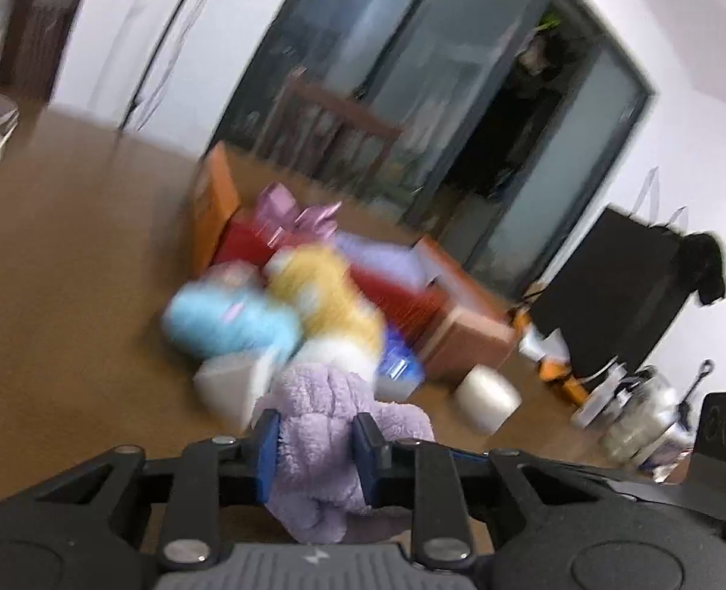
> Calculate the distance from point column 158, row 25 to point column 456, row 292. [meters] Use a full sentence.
The 3D distance between point column 158, row 25 and point column 456, row 292 comes to 1.744 meters.
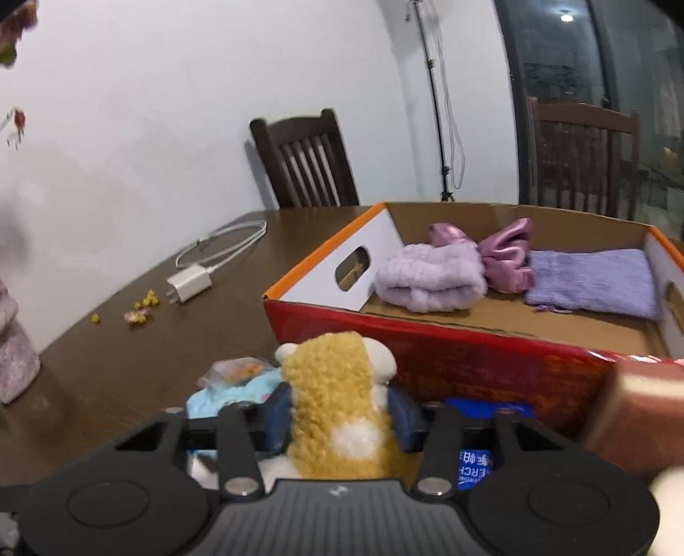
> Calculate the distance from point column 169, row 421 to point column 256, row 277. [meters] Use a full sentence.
The 3D distance between point column 169, row 421 and point column 256, row 277 comes to 0.364 meters.
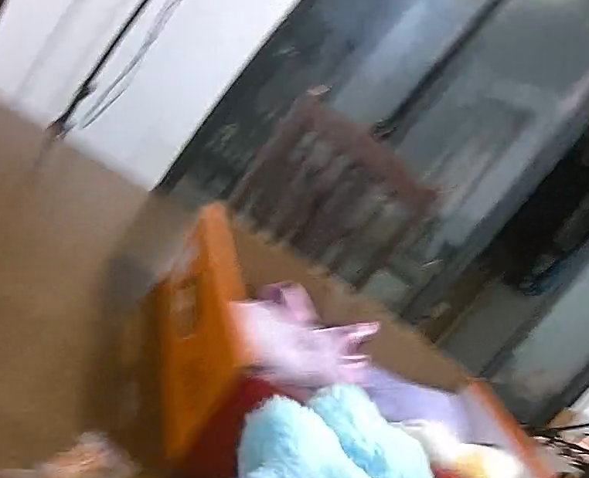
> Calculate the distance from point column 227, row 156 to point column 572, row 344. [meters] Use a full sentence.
The 3D distance between point column 227, row 156 and point column 572, row 344 comes to 1.877 meters.
